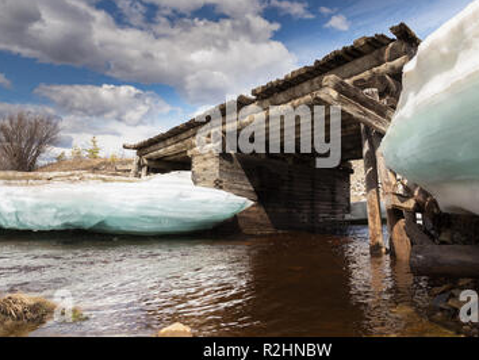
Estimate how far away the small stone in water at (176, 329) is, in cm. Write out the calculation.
Edge pixels: (157, 332), (192, 332)
Actual size: about 18.8 cm
Apparent size = 192 - 157 = 35 px
Focal length: about 310 px
Distance = focal length * actual size / apparent size = 310 * 18.8 / 35 = 166.5 cm
